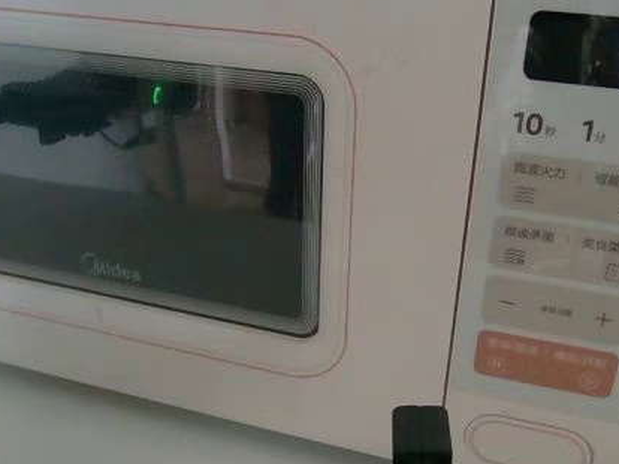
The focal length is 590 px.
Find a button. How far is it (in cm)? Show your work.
Position in the image: (528, 448)
Endpoints: (465, 433), (590, 460)
Apparent size = sqrt((590 - 465)**2 + (460 - 433)**2) = 128 px
Actual size ~ 5.7 cm
Depth = focal length * actual size / apparent size = 590 * 5.7 / 128 = 26.3 cm
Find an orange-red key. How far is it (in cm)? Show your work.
Position in the image: (547, 364)
Endpoints: (475, 349), (614, 377)
Apparent size = sqrt((614 - 475)**2 + (377 - 349)**2) = 142 px
Actual size ~ 5.9 cm
Depth = focal length * actual size / apparent size = 590 * 5.9 / 142 = 24.5 cm
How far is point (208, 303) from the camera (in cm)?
29.0
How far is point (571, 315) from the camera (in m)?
0.240
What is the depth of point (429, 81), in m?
0.222
